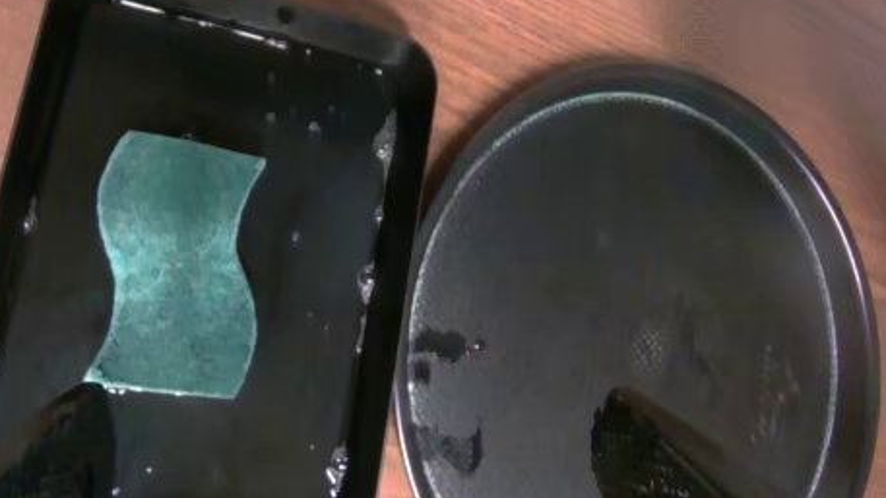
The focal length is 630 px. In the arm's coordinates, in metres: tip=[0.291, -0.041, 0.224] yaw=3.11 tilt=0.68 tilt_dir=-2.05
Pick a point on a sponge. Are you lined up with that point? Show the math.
Sponge: at (177, 181)
Spot straight below the gripper: (200, 334)
Gap right in the image ≈ -0.013 m
Gap up in the image ≈ 0.069 m
Image right, in the arm's axes = (cos(yaw), sin(yaw)) = (cos(3.11), sin(3.11)) = (-1.000, 0.032)
Image up, in the arm's axes = (-sin(yaw), cos(yaw)) = (-0.032, -1.000)
Move = gap right * image right + gap up * image up = -0.013 * (-1.000, 0.032) + 0.069 * (-0.032, -1.000) = (0.011, -0.069) m
Goal = tip + move = (0.291, -0.041) + (0.011, -0.069) = (0.302, -0.110) m
Length of the move = sqrt(0.011^2 + (-0.069)^2) = 0.070 m
Lined up (within 0.02 m)? 0.070 >= 0.02, so no
